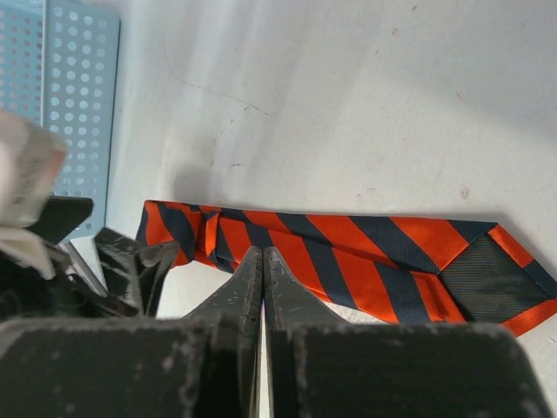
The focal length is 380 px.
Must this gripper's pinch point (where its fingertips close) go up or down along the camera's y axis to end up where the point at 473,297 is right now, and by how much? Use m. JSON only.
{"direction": "down", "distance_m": 0.030}

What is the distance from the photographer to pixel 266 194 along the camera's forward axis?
0.302 meters

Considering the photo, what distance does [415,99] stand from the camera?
0.222m

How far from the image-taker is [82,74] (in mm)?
402

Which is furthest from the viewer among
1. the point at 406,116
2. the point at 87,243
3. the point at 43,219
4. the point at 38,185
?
the point at 87,243

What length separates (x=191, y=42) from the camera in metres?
0.346

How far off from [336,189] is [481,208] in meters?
0.090

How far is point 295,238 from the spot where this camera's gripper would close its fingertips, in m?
0.130

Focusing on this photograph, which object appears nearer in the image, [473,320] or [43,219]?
[473,320]

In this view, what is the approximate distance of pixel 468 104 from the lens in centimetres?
20.5

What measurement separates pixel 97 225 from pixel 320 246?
1.100 ft

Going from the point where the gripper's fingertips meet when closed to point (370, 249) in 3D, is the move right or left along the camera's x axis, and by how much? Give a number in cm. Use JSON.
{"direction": "right", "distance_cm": 6.6}

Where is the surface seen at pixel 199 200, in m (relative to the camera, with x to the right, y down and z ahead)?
(-0.076, -0.008, 0.357)

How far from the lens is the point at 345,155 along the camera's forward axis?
0.254 meters

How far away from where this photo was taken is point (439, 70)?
21.3cm

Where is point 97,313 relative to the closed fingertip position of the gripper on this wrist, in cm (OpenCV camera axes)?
(-9.5, 4.0, 5.6)

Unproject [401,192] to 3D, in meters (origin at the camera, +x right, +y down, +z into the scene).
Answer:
(0.075, -0.010, 0.232)

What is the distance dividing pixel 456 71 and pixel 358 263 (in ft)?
0.409

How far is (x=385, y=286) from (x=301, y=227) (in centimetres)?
7.6

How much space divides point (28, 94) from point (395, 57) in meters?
0.539

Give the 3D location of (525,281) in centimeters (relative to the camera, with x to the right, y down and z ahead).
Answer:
(12.2, 3.6, 18.9)

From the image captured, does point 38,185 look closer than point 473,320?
Yes

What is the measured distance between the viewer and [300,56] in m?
0.271

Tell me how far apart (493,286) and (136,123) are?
376mm

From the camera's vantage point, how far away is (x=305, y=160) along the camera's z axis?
0.276 m

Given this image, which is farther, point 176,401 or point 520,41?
point 520,41

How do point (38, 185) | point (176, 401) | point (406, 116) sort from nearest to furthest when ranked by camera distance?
point (176, 401) < point (38, 185) < point (406, 116)
